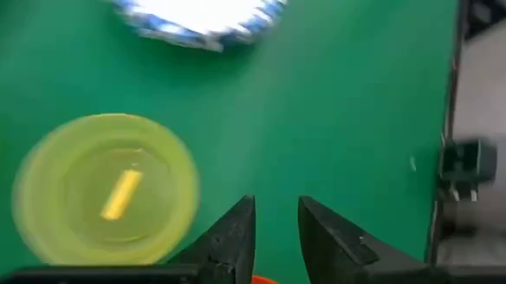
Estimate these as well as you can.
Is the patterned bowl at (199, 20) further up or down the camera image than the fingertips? up
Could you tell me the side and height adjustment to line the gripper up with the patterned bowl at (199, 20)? left: 5.7cm and up: 8.6cm
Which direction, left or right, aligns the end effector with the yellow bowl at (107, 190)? left
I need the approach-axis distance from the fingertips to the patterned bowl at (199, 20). 17.8cm
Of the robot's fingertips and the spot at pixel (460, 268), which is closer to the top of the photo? the robot's fingertips
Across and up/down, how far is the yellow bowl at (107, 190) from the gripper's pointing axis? left: 13.8cm and down: 5.5cm
